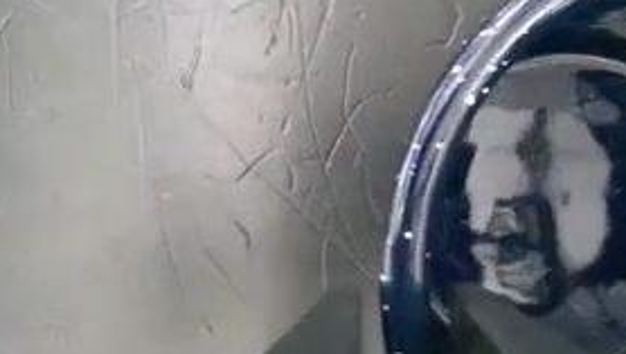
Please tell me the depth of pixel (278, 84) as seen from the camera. Maybe 19.1 cm.
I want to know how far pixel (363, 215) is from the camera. The camera is 19.1 cm from pixel (363, 215).
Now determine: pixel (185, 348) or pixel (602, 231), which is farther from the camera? Pixel (185, 348).
